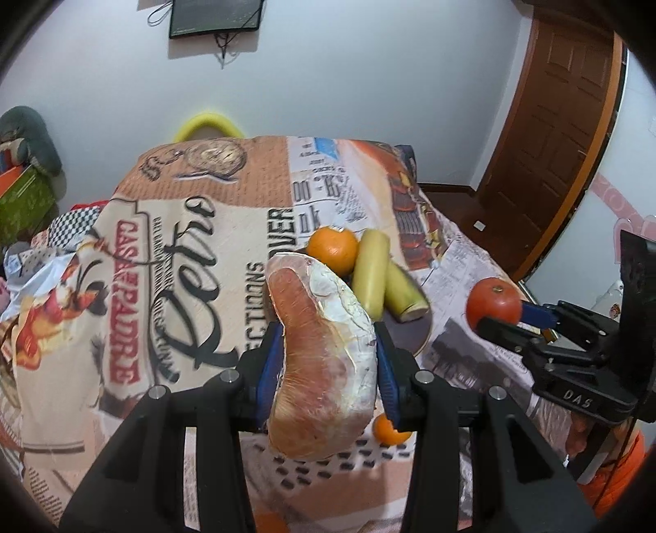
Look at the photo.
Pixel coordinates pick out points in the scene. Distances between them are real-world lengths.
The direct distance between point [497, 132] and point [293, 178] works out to 204 centimeters.
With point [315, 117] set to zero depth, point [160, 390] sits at -109 centimeters.
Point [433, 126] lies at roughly 142 centimeters from the camera.
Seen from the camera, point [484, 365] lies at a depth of 25 centimeters.
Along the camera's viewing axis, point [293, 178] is 46 centimeters out.
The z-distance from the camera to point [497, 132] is 153 centimeters.
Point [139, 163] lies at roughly 36 centimeters from the camera.
